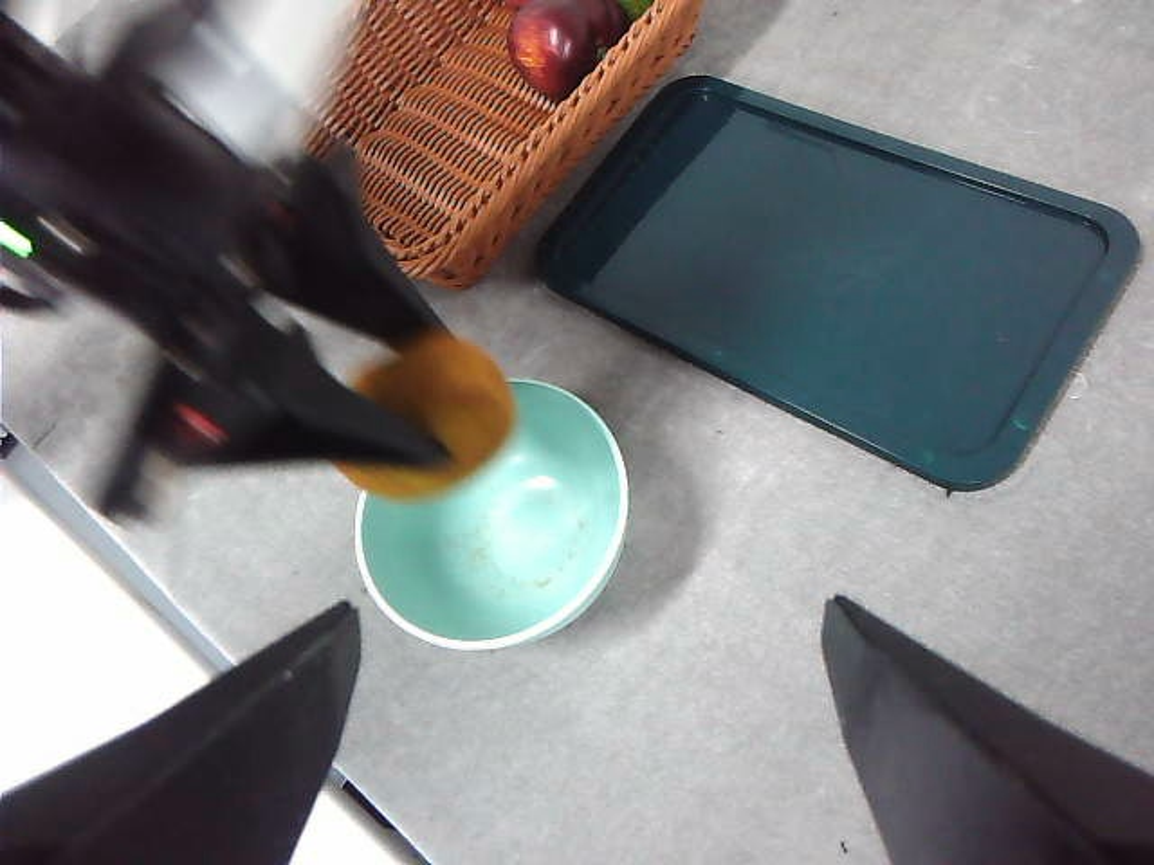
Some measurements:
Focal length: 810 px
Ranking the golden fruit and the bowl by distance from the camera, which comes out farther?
The bowl
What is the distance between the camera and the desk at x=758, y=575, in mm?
359mm
